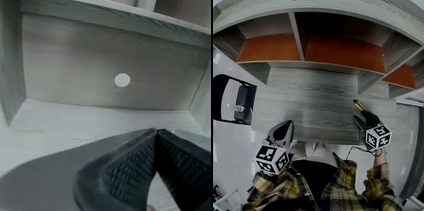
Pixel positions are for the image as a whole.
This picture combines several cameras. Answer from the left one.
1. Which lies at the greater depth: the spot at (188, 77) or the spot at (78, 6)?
The spot at (188, 77) sits farther back.
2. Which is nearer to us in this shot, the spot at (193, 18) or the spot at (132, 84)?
the spot at (193, 18)
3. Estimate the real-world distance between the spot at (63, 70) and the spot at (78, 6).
Roughly 19.3 centimetres in a straight line.
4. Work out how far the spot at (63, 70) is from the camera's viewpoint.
The camera is 44.3 centimetres from the spot at (63, 70).
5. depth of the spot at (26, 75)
Its depth is about 45.3 centimetres.
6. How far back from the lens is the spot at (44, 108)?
Approximately 48.9 centimetres.
